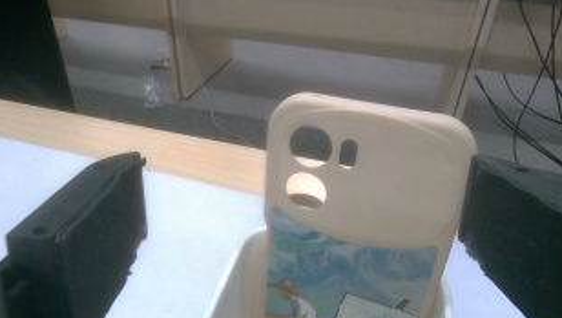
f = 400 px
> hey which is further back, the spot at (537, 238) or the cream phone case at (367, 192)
The cream phone case at (367, 192) is more distant.
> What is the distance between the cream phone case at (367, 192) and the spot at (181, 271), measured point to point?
Around 19.3 centimeters.
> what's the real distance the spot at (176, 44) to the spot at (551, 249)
About 178.4 centimeters apart.
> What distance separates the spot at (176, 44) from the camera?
I'd estimate 170.4 centimeters.
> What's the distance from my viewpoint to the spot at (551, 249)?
The camera is 7.3 centimeters from the spot at (551, 249).
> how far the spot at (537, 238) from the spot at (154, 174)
I'd say 36.1 centimeters.
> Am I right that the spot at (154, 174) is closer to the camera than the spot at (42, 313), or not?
No.
